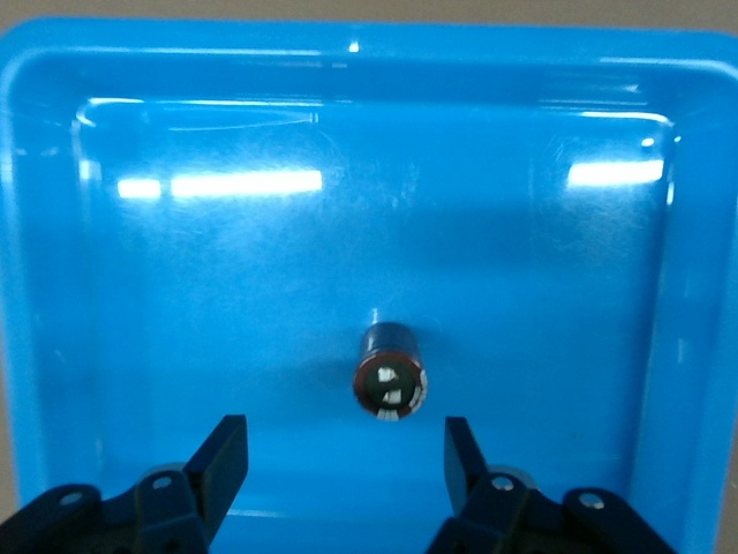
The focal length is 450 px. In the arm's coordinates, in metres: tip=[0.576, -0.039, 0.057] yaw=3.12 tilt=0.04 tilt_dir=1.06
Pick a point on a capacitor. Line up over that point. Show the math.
Capacitor: pixel (389, 374)
Spot straight below the gripper: (355, 388)
Error right in the image: about 0.017 m
Error up in the image: about 0.023 m
Image right, in the arm's axes = (cos(yaw), sin(yaw)) = (cos(3.12), sin(3.12)) = (-1.000, 0.022)
Image up, in the arm's axes = (-sin(yaw), cos(yaw)) = (-0.022, -1.000)
Move = error right * image right + error up * image up = 0.017 * (-1.000, 0.022) + 0.023 * (-0.022, -1.000) = (-0.018, -0.023) m
New position = tip + move = (0.576, -0.039) + (-0.018, -0.023) = (0.558, -0.062) m
Distance to move = sqrt((-0.018)^2 + (-0.023)^2) = 0.029 m
Already lined up (within 0.02 m)? 0.029 >= 0.02, so no
